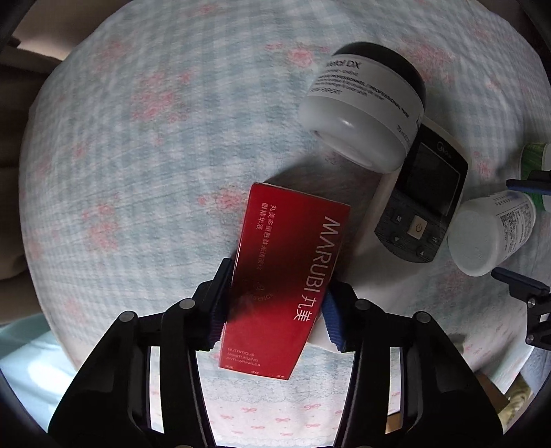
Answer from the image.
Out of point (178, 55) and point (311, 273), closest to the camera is point (311, 273).
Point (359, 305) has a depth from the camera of 0.08 m.
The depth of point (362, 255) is 0.11 m.
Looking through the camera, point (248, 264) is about 0.09 m away.
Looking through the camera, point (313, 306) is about 0.10 m away.
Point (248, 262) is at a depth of 0.09 m.
